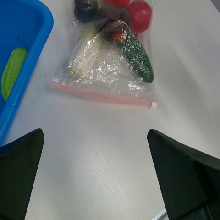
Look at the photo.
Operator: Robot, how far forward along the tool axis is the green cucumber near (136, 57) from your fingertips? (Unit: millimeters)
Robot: 297
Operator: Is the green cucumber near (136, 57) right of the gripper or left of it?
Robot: right
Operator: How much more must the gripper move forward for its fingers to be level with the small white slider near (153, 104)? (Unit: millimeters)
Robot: 221
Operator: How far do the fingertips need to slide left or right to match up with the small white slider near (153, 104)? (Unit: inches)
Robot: 5.4 to the right
